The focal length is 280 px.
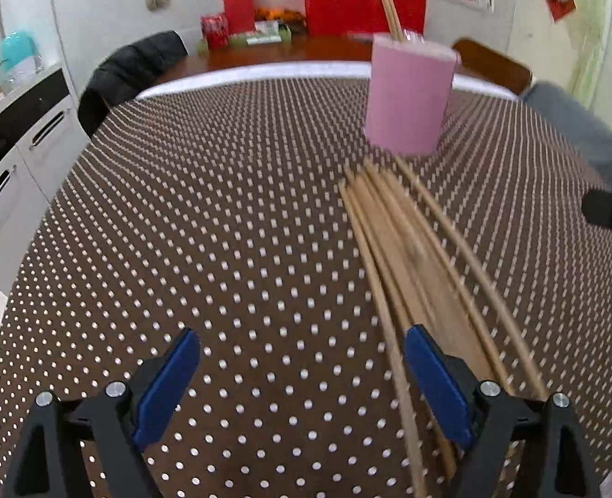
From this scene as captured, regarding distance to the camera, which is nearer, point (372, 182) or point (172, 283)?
point (172, 283)

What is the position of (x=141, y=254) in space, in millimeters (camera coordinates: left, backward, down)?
(122, -185, 4)

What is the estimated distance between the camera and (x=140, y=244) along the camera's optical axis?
0.623 feet

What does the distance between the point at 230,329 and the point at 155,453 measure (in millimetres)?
85

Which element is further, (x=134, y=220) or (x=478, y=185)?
(x=478, y=185)

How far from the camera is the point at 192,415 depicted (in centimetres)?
12.0

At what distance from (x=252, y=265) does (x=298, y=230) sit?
4.1cm

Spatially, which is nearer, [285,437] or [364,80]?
[285,437]

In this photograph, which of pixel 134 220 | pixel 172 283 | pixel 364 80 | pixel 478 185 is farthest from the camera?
pixel 364 80

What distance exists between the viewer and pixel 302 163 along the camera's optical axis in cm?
24.6

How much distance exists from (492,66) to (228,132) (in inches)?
37.53

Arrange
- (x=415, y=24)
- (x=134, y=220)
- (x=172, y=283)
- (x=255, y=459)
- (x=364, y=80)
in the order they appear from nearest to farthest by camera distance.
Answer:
(x=255, y=459), (x=172, y=283), (x=134, y=220), (x=364, y=80), (x=415, y=24)

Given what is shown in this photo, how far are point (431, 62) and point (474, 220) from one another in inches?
5.40

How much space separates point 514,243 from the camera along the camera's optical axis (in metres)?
0.190

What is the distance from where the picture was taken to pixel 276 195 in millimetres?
220

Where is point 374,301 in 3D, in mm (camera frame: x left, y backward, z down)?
(-41, -163, 31)

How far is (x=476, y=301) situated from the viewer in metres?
0.160

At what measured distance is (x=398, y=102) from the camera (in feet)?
0.728

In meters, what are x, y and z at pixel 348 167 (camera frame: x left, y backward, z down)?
(-0.037, -0.242, -0.072)

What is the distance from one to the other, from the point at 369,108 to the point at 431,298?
7.82 inches

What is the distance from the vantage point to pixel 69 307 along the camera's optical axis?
0.499 feet

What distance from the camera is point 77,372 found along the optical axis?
124 millimetres

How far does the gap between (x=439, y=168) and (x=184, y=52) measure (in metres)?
0.851
